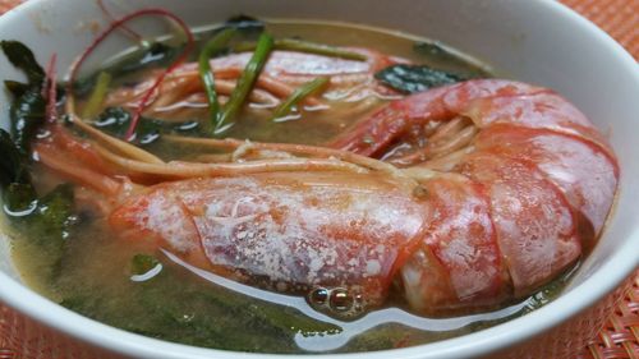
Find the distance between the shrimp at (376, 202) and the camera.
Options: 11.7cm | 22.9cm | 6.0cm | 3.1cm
22.9cm
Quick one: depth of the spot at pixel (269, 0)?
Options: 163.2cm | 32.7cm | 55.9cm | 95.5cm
32.7cm
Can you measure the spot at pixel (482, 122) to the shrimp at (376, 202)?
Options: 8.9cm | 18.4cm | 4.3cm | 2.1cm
4.3cm
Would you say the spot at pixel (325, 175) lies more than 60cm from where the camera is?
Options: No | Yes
No
